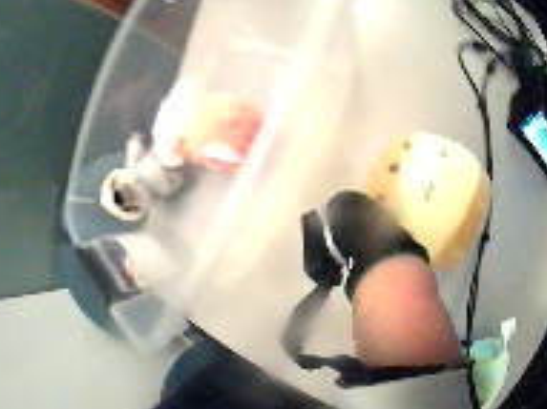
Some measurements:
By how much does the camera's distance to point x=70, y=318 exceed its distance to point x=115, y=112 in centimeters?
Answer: 55.9cm
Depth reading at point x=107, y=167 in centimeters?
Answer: 28.6cm
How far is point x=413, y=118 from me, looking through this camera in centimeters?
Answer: 24.8cm
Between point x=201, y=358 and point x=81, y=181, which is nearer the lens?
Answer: Point x=81, y=181
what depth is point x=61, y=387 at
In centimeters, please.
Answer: 48.6cm
